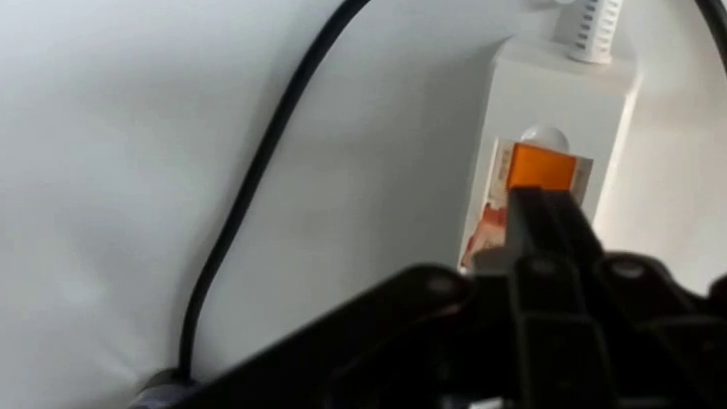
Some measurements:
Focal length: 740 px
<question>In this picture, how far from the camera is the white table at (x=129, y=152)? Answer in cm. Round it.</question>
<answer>Its depth is about 37 centimetres.</answer>
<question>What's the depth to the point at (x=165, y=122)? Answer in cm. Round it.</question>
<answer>It's roughly 35 centimetres from the lens.</answer>
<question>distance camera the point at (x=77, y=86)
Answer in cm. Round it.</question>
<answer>Around 36 centimetres.</answer>
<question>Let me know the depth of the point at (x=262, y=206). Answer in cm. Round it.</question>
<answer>Somewhere near 35 centimetres.</answer>
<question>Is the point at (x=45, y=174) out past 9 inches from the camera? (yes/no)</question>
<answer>yes</answer>
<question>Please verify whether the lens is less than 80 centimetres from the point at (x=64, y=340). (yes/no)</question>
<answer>yes</answer>
